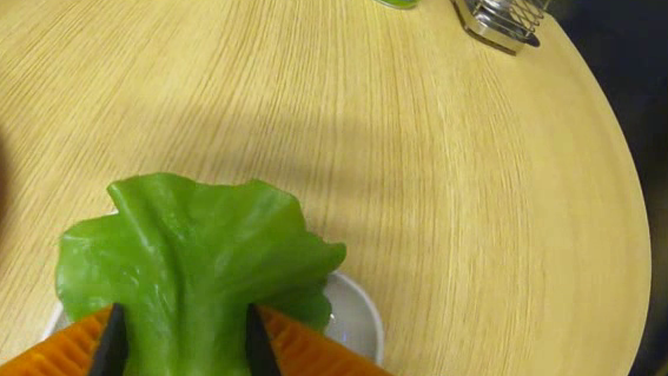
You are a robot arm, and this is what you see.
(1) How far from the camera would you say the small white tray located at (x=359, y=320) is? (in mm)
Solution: About 167 millimeters.
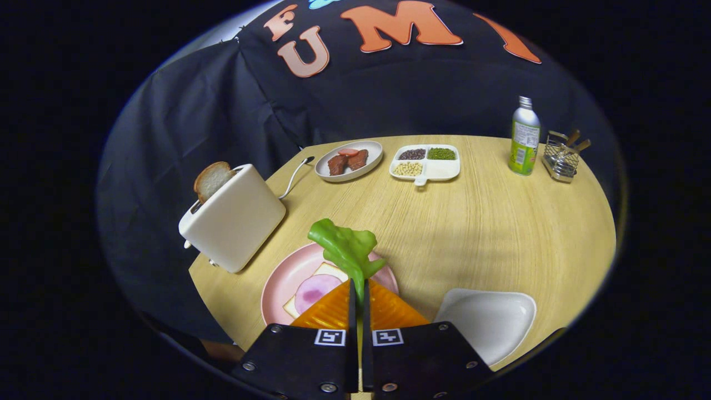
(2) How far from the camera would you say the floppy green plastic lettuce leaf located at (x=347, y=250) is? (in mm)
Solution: About 145 millimeters.
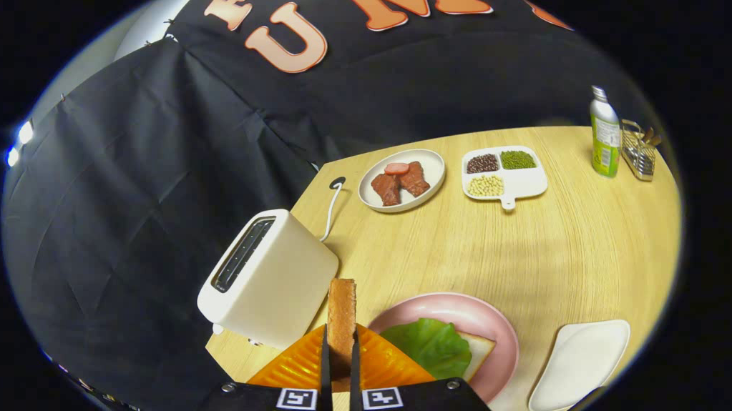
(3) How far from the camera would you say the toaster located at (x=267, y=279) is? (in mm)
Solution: About 275 millimeters.
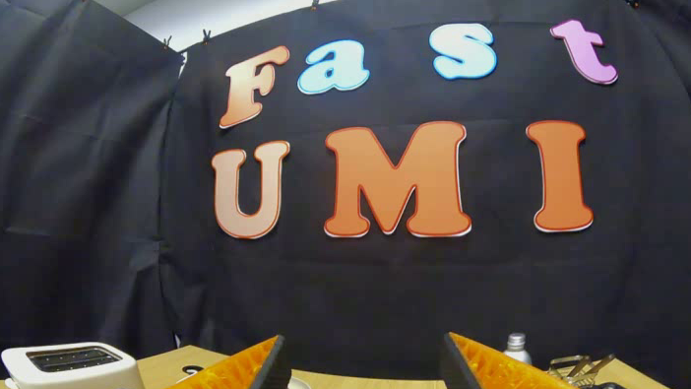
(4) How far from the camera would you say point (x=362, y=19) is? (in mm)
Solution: About 1027 millimeters.
